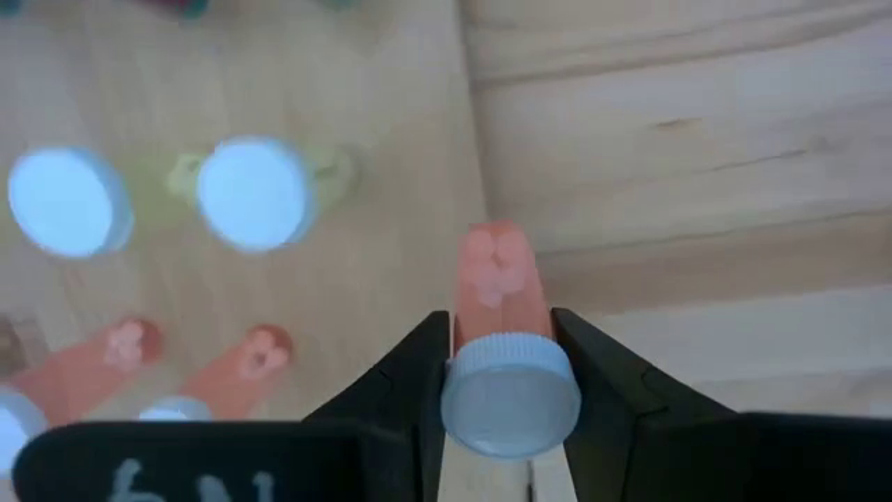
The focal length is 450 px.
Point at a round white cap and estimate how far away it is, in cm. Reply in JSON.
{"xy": [255, 181], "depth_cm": 10.4}
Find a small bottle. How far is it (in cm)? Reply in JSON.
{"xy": [512, 398], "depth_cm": 8.0}
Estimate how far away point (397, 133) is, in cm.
16.2
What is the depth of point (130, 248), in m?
0.182
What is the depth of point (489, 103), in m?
0.203
